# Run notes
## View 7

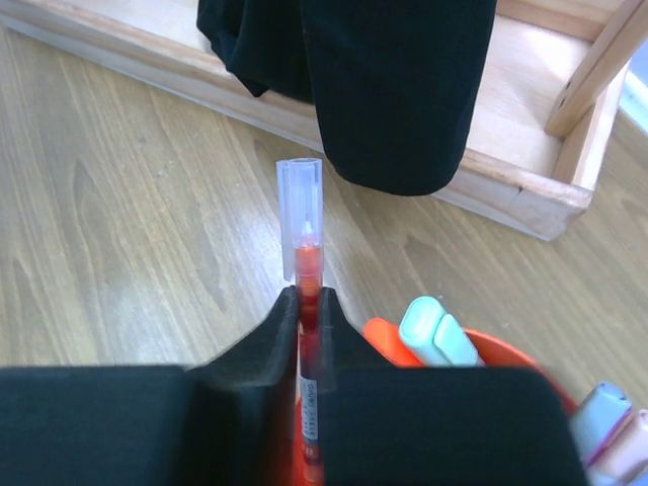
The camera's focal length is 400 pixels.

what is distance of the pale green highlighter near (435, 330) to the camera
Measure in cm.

15.9 cm.

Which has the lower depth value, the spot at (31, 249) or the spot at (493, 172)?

The spot at (493, 172).

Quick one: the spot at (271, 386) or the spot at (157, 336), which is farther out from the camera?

The spot at (157, 336).

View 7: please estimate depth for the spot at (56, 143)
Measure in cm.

35.4 cm.

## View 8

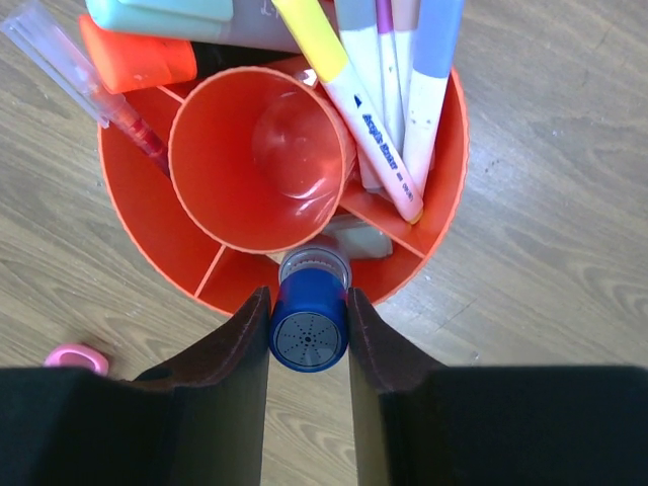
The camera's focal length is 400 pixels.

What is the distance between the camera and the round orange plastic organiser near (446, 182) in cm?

16.7 cm.

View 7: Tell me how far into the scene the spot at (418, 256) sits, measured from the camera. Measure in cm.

30.5 cm.

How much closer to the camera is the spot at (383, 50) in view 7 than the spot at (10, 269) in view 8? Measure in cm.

15.1 cm.

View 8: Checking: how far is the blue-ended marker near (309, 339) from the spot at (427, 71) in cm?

9.6 cm.

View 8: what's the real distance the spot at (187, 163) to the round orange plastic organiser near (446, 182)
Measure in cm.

10.3 cm.

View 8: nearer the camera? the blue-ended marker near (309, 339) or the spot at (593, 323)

The blue-ended marker near (309, 339).

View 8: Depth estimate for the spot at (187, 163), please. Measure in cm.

14.2 cm.

